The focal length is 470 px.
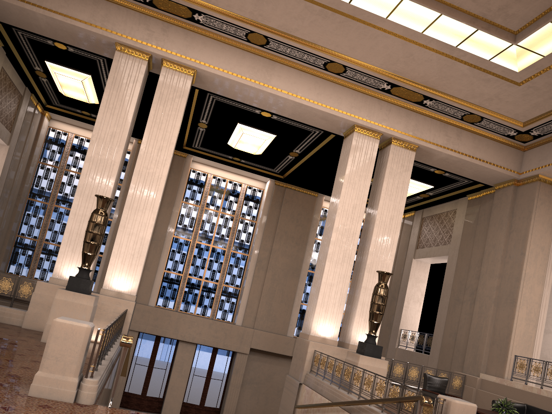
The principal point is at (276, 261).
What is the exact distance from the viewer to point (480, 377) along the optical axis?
1210 centimetres

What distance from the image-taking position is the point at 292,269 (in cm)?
1813

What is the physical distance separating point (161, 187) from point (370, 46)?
5391 millimetres

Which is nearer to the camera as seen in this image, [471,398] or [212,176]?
[471,398]

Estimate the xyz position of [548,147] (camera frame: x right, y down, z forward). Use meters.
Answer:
(6.85, -2.86, 11.94)

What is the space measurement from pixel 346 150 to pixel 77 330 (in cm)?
870

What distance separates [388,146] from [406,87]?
151cm

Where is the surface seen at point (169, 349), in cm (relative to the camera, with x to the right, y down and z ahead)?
(-382, 314, 1703)

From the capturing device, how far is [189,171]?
1798 cm

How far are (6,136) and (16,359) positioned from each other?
9953mm

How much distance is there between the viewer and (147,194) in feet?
34.1

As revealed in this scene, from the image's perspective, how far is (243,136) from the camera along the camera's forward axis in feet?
46.3

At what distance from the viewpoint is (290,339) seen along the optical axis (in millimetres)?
17616

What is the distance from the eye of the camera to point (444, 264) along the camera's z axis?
2059cm

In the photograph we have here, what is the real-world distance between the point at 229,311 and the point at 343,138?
8.29 m

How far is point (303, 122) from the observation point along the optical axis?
12293 mm

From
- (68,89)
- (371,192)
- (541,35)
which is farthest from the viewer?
(68,89)

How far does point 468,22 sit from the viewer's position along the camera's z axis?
8.68m

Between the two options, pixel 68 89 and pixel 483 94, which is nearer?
pixel 483 94

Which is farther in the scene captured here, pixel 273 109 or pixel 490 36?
pixel 273 109

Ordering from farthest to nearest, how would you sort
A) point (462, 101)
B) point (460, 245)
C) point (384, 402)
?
point (460, 245) → point (462, 101) → point (384, 402)

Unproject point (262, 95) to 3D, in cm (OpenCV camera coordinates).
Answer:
(-33, -395, 1130)

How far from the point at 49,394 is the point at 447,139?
35.8 feet
